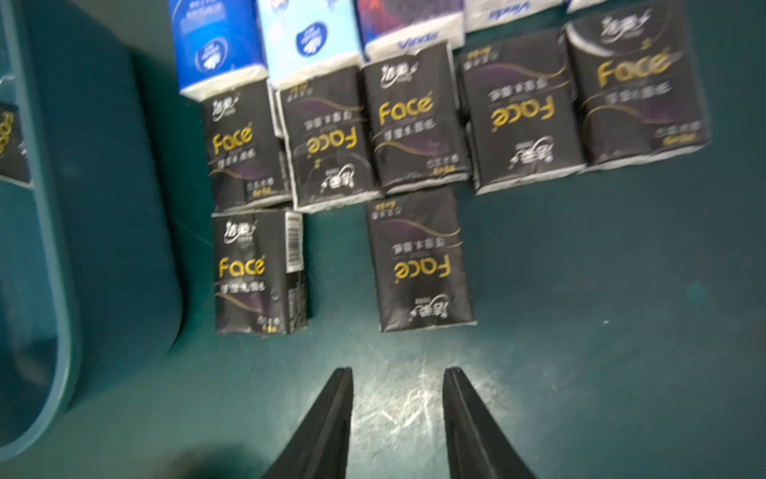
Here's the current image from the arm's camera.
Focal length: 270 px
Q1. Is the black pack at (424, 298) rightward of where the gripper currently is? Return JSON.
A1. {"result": true}

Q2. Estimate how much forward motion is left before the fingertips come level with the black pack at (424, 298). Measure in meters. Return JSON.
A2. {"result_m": 0.043}

